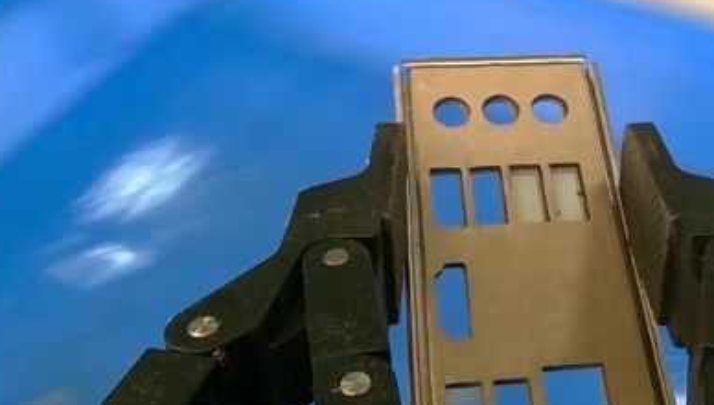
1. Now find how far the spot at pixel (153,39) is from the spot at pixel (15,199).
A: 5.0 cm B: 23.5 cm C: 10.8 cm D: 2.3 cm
C: 10.8 cm
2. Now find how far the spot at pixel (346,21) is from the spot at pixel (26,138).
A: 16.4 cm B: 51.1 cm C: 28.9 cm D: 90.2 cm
A: 16.4 cm
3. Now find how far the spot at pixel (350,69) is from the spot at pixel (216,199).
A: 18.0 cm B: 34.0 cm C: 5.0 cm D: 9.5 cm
D: 9.5 cm
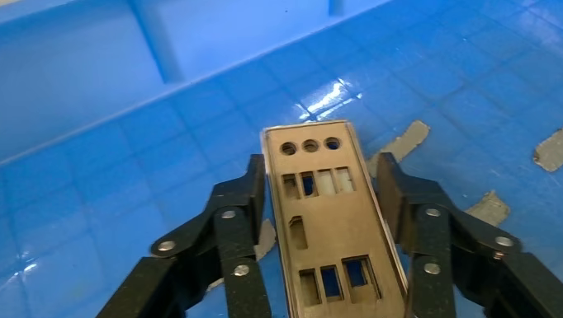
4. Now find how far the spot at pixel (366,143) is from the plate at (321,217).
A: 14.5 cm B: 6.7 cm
B: 6.7 cm
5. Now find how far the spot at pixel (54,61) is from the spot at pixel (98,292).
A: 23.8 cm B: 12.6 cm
B: 12.6 cm
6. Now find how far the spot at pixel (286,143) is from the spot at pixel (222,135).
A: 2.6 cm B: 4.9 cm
B: 4.9 cm
